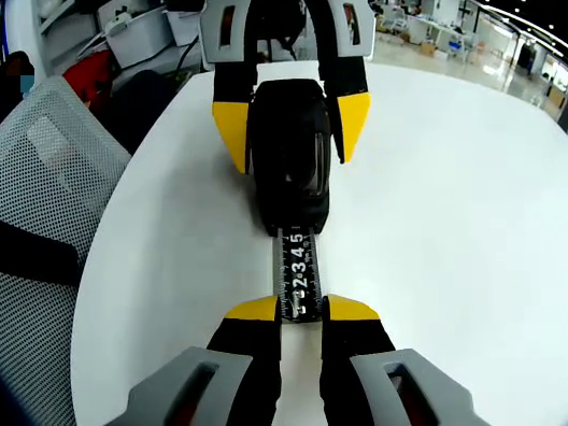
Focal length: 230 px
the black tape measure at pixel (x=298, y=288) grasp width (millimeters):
23
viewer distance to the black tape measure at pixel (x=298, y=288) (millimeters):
118
